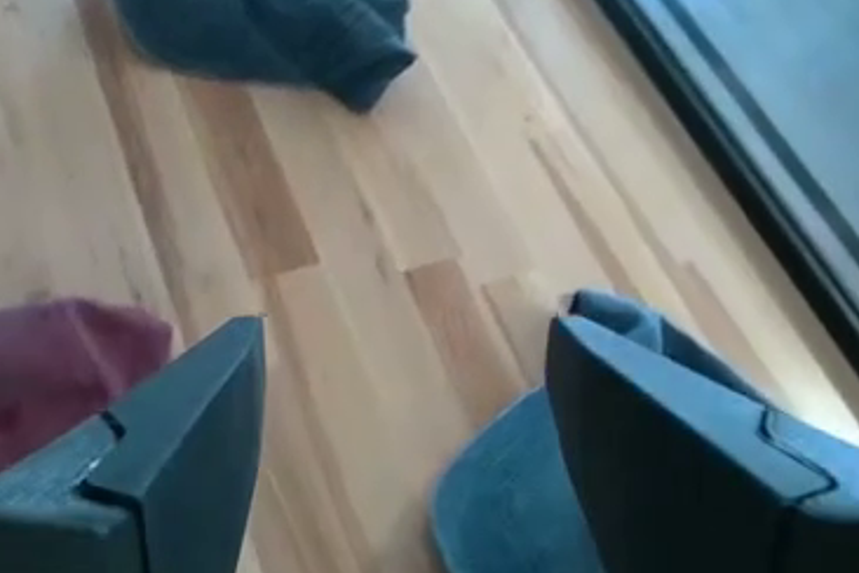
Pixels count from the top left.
Looking from the camera, should the label 'the brim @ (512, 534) is on the right of the hat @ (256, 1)' be rejected?
=> no
To push the hat off the farther of the photo's left and right edges, which side of it do I poke, left or right?
=> left
Scanning the gripper left-to-right across the camera view, does it line up with the brim after or before crossing where it is now?
=> after
